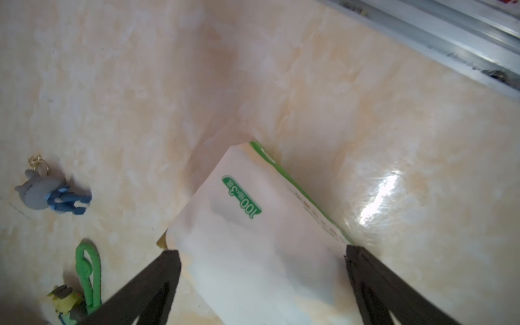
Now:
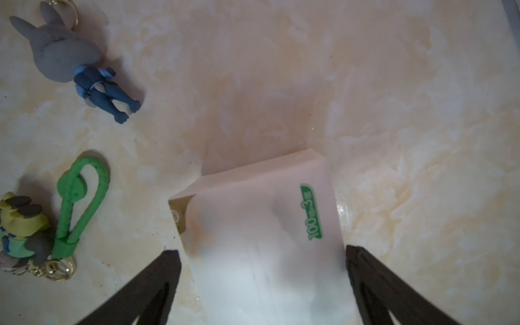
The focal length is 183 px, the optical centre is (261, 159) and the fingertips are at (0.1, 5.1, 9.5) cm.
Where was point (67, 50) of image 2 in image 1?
[37, 189]
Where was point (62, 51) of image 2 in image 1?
[34, 192]
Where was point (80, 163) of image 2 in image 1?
[80, 250]
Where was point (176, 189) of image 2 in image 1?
[131, 240]
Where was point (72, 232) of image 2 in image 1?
[93, 298]
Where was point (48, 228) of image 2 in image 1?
[82, 301]
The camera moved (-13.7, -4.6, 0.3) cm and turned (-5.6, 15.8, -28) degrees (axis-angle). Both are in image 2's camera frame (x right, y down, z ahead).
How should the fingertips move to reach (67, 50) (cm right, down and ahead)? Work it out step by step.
Match in image 1: (37, 189)
Lens distortion: small
Corrected for the turn = (37, 189) rotated by (5.6, -15.8, 28) degrees = (-142, -9)
Parallax in x = -142 - 67 = -209 px
Pixels from centre = -142 - 261 = -403 px
Depth = (focal length × move right - pixels from centre × move ahead) / parallax = (183 × (-13.7) - (-403) × 0.3) / (-209) = (-2507.1 - (-120.9)) / (-209) = -2386.2 / (-209) = 11.4 cm
Right of the camera ≈ -12.2 cm
Down from the camera ≈ -6.4 cm
Offset = (right, down, depth) - fingertips = (-12.2, -6.4, 11.4) - (0.1, 5.1, 9.5) = (-12.3, -11.5, 1.9) cm
Between the fingers? no
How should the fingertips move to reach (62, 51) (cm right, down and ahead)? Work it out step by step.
Match in image 1: (34, 192)
Lens distortion: small
Corrected for the turn = (34, 192) rotated by (5.6, -15.8, 28) degrees = (-151, -8)
Parallax in x = -151 - 62 = -213 px
Pixels from centre = -151 - 261 = -412 px
Depth = (focal length × move right - pixels from centre × move ahead) / parallax = (183 × (-13.7) - (-412) × 0.3) / (-213) = (-2507.1 - (-123.6)) / (-213) = -2383.5 / (-213) = 11.2 cm
Right of the camera ≈ -12.3 cm
Down from the camera ≈ -6.2 cm
Offset = (right, down, depth) - fingertips = (-12.3, -6.2, 11.2) - (0.1, 5.1, 9.5) = (-12.4, -11.3, 1.7) cm
Between the fingers? no
